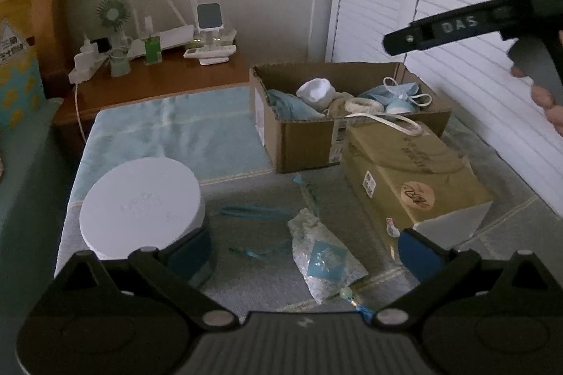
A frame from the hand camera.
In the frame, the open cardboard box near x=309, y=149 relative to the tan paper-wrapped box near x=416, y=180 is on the left.
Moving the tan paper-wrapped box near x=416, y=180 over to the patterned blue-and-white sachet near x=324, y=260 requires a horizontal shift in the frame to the left.
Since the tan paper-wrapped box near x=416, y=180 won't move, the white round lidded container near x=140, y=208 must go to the right in the image to meet it.
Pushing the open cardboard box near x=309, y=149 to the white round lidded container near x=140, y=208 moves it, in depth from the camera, closer
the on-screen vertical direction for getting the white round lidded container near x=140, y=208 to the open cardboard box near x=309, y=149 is up
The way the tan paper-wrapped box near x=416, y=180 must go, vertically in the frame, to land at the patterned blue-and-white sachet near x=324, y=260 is down.
